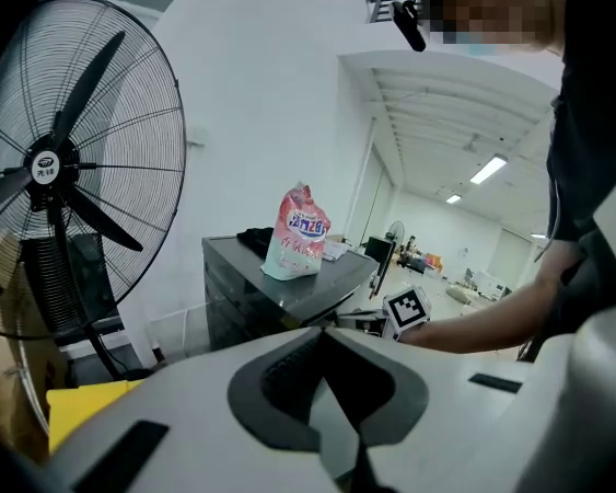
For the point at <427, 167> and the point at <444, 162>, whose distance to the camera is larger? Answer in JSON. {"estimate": "point at <427, 167>"}
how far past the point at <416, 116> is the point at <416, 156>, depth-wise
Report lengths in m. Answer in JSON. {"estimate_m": 1.05}
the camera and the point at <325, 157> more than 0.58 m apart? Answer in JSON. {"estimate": true}
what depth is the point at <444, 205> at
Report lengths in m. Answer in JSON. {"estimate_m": 4.03}
